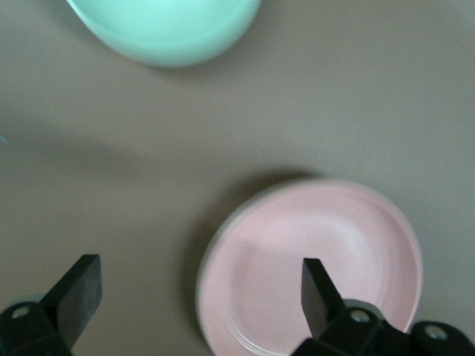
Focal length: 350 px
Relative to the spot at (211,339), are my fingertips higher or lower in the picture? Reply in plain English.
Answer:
In the picture, the fingertips appear higher than the spot at (211,339).
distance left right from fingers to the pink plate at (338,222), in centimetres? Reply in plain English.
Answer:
The side-to-side move that centers the gripper on the pink plate at (338,222) is 10.9 centimetres right.
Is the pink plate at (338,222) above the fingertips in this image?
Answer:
Yes.
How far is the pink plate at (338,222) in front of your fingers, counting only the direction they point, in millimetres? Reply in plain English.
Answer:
For the fingertips to be even with the pink plate at (338,222), the arm must advance 130 millimetres.
